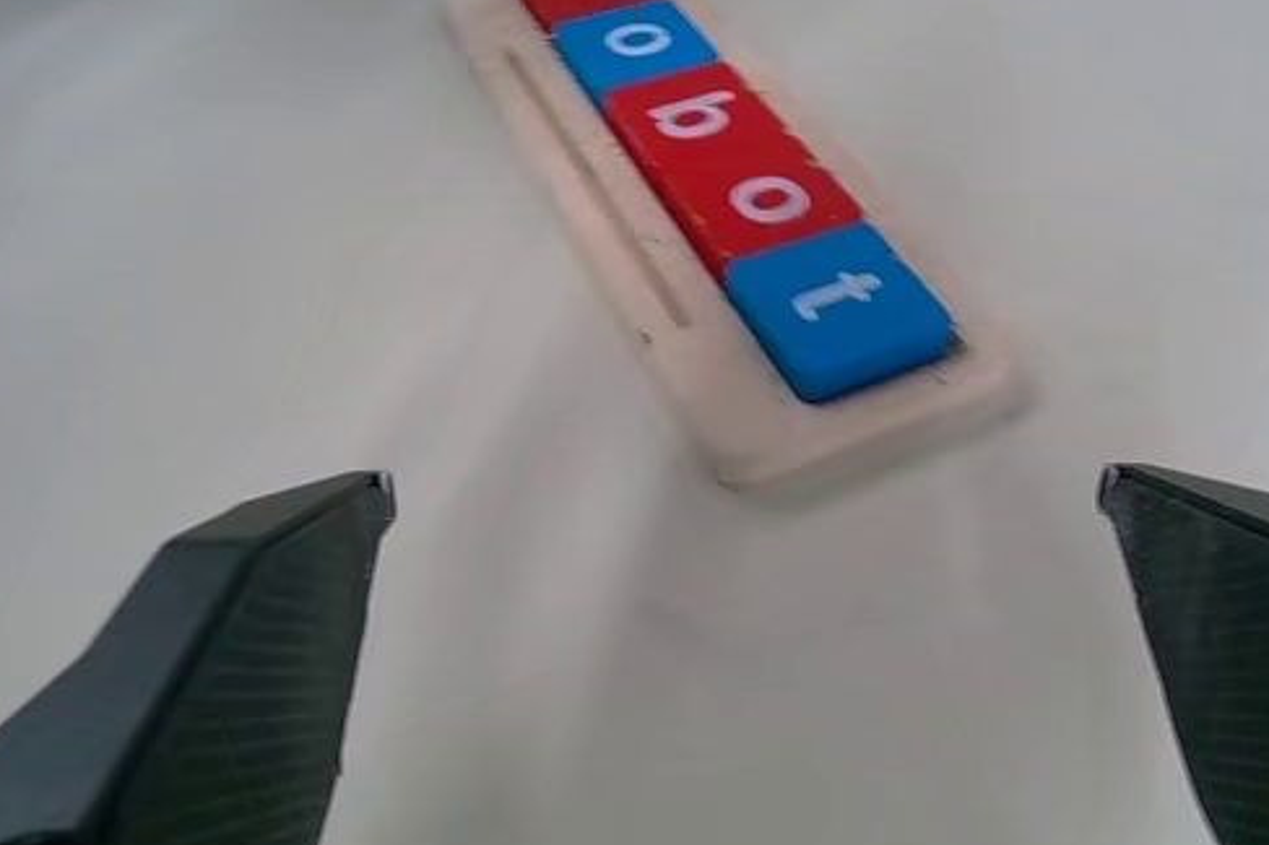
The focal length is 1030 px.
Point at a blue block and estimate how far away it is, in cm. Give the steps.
Pixel: (841, 315)
Opposite edges: (761, 337), (920, 280)
Span in the image = √((920 - 761)² + (337 - 280)²) = 169 px
True span ≈ 3.1 cm
Depth = focal length · true span / span in the image = 1030 · 3.1 / 169 = 18.9 cm
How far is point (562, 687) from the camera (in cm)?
14.6
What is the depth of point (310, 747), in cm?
8.2
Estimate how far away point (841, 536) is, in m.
0.159
